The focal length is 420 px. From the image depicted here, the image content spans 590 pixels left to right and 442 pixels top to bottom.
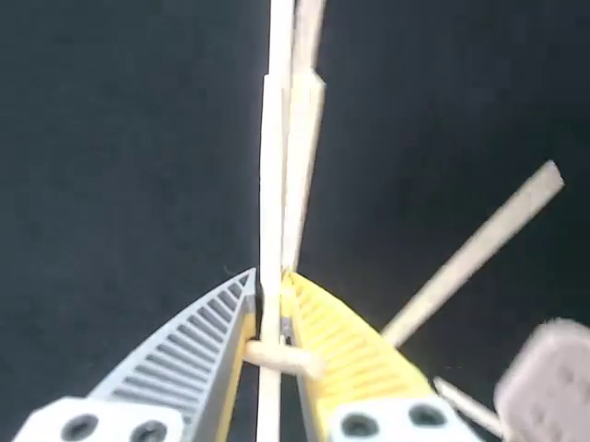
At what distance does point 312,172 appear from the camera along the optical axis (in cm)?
23.5

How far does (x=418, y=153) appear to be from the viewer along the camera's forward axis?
23.2cm

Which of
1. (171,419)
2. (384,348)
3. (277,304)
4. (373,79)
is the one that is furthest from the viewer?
(373,79)

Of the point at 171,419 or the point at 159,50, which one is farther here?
the point at 159,50

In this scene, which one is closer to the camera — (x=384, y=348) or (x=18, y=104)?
(x=384, y=348)

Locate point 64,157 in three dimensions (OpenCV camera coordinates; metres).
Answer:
(-0.126, -0.034, 0.240)

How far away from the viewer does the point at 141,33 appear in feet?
0.752

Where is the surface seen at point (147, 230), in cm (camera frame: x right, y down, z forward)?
(-8.0, 0.9, 24.4)

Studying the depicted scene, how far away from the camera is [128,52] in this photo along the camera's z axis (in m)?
0.231

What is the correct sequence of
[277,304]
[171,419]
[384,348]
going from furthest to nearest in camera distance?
[277,304] > [384,348] > [171,419]

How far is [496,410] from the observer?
25.0cm

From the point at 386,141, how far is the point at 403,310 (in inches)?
3.87

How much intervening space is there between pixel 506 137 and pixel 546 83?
34 millimetres

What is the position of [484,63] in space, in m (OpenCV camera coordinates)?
(0.106, -0.081, 0.224)

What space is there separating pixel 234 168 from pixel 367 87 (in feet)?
0.280

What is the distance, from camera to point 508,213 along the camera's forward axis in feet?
0.769

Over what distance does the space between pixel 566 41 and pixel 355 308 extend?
18.4 centimetres

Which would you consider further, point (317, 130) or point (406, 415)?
point (317, 130)

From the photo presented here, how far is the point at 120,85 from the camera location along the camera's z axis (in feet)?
0.766

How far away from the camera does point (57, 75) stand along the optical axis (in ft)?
0.768

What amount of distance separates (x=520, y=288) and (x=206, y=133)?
0.199 meters

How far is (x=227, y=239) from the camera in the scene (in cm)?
24.3

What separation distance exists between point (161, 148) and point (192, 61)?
5.1 cm
